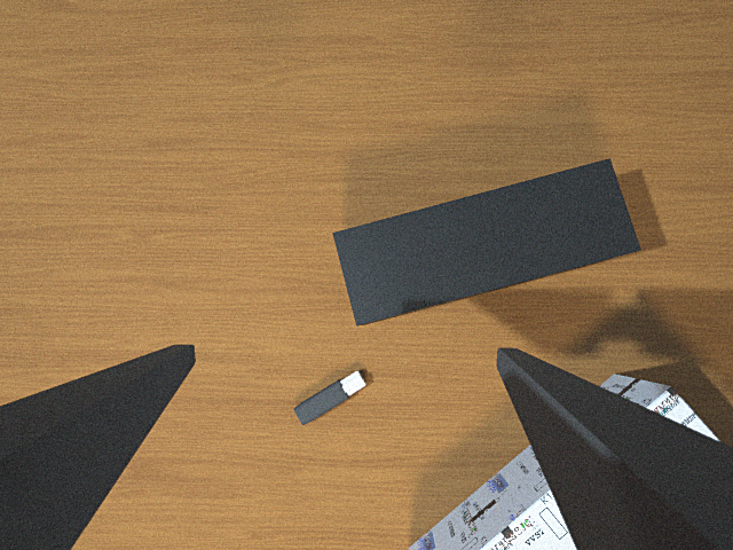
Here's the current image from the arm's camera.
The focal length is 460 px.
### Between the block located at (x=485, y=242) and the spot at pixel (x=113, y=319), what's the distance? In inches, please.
11in

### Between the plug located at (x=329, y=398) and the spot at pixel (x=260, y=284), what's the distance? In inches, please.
4in

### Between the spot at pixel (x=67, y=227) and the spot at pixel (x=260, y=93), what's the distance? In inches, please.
7in

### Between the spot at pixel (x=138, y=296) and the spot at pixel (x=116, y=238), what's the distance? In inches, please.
2in

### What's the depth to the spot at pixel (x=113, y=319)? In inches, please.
14in

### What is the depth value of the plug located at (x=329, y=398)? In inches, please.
13in

